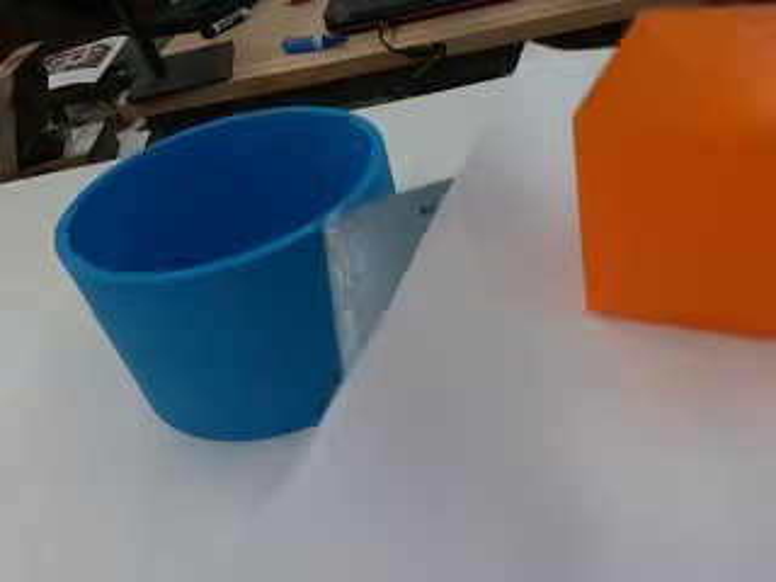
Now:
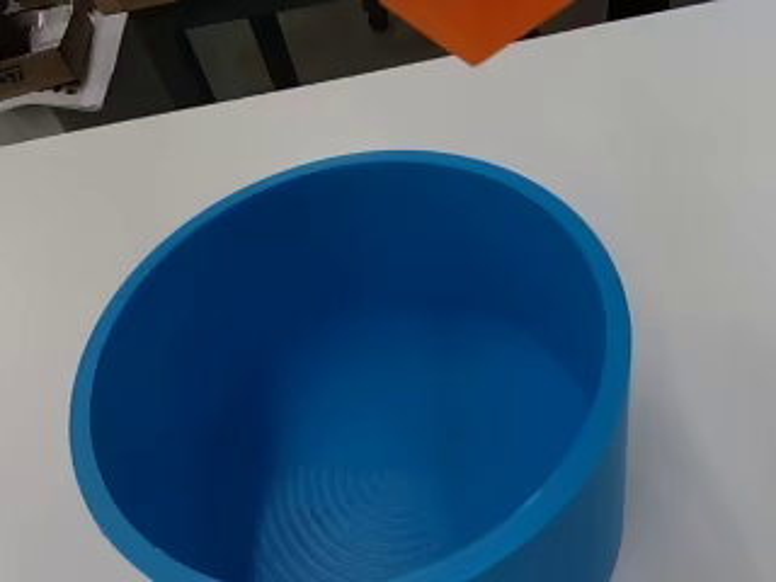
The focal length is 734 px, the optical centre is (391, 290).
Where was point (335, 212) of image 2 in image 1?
[241, 152]
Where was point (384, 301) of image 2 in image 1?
[280, 225]
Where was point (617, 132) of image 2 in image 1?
[468, 143]
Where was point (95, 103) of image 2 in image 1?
hidden
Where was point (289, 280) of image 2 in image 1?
[212, 202]
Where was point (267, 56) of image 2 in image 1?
hidden
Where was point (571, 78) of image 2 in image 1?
[445, 116]
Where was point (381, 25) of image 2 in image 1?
hidden
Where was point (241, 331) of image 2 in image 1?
[178, 233]
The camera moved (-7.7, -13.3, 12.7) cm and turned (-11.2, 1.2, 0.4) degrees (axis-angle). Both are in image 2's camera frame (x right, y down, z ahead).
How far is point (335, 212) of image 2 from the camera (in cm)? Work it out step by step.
In image 1: (241, 152)
Lens distortion: small
Corrected for the turn = (241, 152) rotated by (11.2, -1.2, -0.4) degrees = (214, -4)
Parallax in y = -4 - 212 = -216 px
Pixels from centre = -4 - 290 = -294 px
Depth = (focal length * move down - pixels from centre * move ahead) / parallax = (734 * (-13.3) - (-294) * 12.7) / (-216) = (-9762.2 - (-3733.8)) / (-216) = -6028.4 / (-216) = 27.9 cm
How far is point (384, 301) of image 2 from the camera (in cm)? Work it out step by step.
In image 1: (280, 225)
Lens distortion: small
Corrected for the turn = (280, 225) rotated by (11.2, -1.2, -0.4) degrees = (259, 76)
Parallax in y = 76 - 301 = -225 px
Pixels from centre = 76 - 290 = -214 px
Depth = (focal length * move down - pixels from centre * move ahead) / parallax = (734 * (-13.3) - (-214) * 12.7) / (-225) = (-9762.2 - (-2717.8)) / (-225) = -7044.4 / (-225) = 31.3 cm
